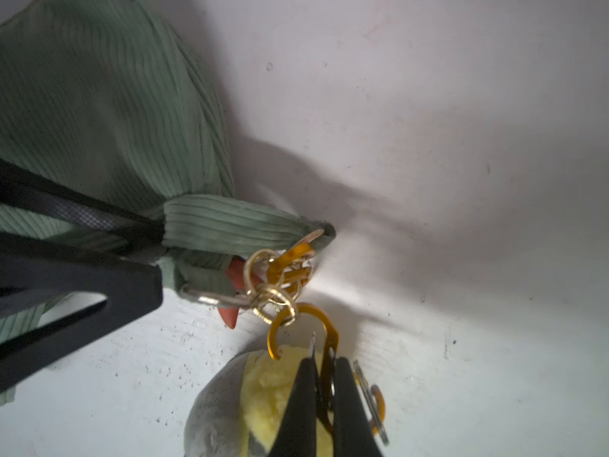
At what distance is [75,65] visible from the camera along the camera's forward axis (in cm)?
12.7

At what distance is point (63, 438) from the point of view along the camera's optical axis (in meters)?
0.209

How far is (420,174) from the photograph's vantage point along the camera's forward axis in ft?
0.396

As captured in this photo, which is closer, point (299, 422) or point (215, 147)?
point (299, 422)

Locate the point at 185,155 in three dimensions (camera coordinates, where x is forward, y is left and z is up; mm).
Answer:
(129, 58, 33)

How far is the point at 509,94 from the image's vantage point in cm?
10.7

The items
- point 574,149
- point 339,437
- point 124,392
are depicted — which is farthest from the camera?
point 124,392

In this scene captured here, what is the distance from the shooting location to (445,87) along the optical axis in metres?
0.113

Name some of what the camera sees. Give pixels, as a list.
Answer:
- gold rings [273,294]

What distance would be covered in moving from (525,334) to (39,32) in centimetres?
26.6

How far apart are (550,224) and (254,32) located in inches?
6.53

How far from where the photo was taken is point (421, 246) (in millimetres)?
126

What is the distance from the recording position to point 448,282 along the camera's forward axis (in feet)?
0.409

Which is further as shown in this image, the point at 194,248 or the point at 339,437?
the point at 194,248

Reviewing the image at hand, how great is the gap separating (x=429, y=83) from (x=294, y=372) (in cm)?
13.9

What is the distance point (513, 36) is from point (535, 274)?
3.96 inches

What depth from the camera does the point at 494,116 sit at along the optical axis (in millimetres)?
110

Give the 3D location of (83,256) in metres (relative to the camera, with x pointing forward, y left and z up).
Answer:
(0.070, 0.056, -0.007)
